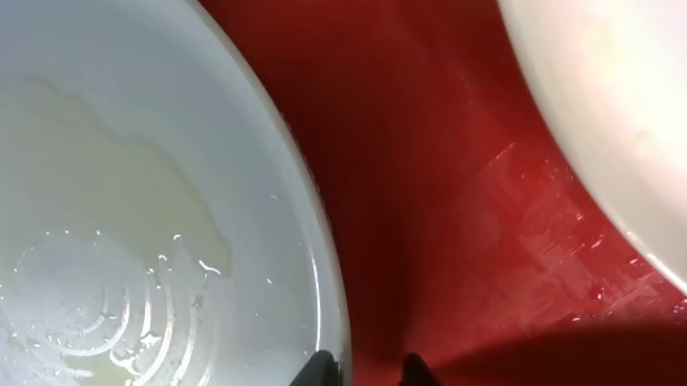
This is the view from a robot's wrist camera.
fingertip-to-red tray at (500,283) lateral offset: 1 inch right.
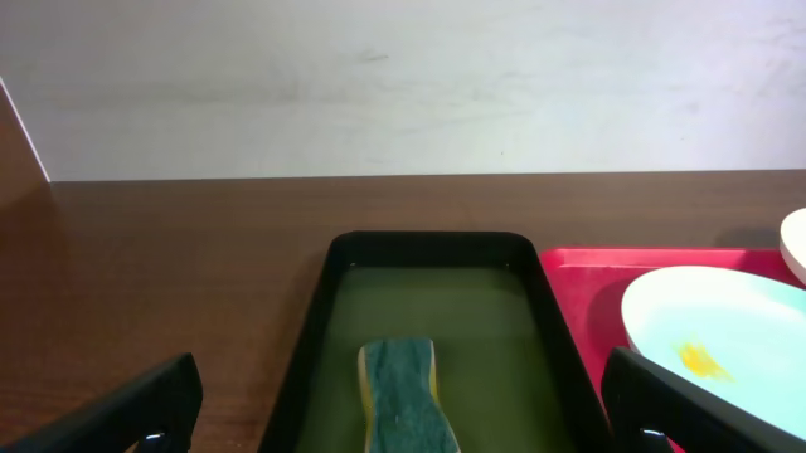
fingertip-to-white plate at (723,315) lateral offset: 11 inches right.
